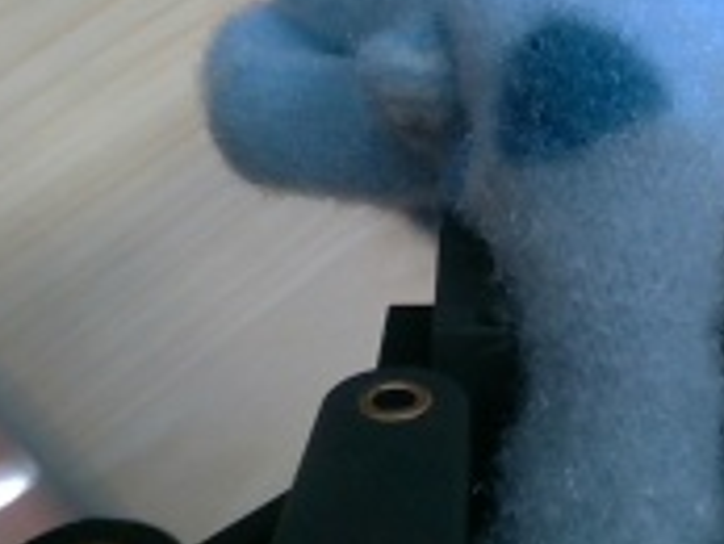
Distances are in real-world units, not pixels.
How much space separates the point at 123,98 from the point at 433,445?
222 mm

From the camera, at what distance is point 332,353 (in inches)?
9.40

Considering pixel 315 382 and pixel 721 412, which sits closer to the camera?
pixel 721 412

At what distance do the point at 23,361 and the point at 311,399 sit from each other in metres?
0.07

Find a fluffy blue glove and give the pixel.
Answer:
[533,56]

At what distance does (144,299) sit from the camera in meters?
0.24

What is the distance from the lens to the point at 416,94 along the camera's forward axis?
0.09m

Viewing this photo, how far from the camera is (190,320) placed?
242 mm

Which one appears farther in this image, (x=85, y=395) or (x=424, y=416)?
(x=85, y=395)

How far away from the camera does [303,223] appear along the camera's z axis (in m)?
0.25

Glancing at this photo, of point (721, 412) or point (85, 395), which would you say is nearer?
point (721, 412)

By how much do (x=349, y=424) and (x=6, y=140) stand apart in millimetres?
218

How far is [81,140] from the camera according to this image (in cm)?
26.2

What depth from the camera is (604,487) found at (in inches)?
2.85

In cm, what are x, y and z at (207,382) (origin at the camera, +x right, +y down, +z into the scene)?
(-3.7, 2.7, 23.5)

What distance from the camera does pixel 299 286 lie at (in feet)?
0.81

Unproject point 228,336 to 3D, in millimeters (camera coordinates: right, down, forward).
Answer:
(-33, 16, 240)
